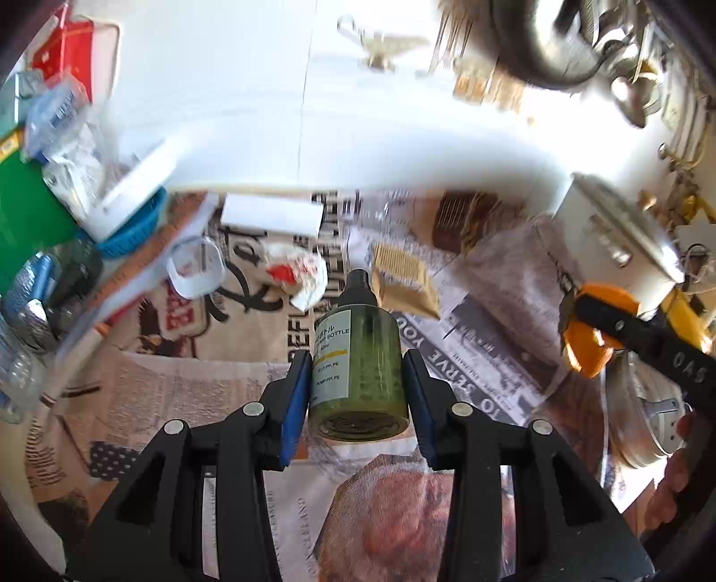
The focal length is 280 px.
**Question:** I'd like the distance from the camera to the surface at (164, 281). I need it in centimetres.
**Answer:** 29.6 centimetres.

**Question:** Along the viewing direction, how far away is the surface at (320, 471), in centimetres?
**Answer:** 19.2 centimetres.

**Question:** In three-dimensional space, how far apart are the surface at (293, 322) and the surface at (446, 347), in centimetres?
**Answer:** 17.4 centimetres.

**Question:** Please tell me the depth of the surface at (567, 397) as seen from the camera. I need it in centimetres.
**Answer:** 24.5 centimetres.

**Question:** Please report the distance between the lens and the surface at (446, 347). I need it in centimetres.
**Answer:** 29.8 centimetres.

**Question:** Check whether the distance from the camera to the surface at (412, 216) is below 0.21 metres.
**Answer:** No.

